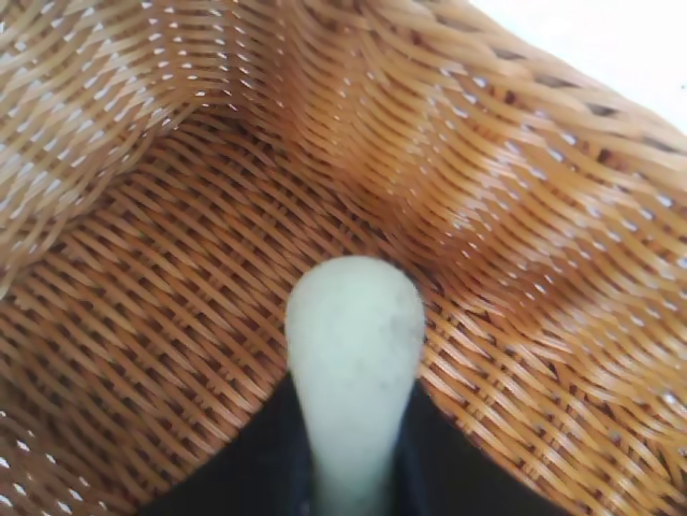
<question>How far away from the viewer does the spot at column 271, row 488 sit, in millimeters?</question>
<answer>69 millimeters.</answer>
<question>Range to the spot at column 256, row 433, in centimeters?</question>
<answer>8 centimeters.</answer>
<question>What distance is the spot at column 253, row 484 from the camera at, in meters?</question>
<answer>0.07 meters.</answer>
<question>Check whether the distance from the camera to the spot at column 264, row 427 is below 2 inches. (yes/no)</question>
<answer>No.</answer>
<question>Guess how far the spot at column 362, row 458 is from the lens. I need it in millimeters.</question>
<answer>85 millimeters.</answer>
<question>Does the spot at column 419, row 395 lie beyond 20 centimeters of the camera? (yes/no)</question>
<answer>No.</answer>
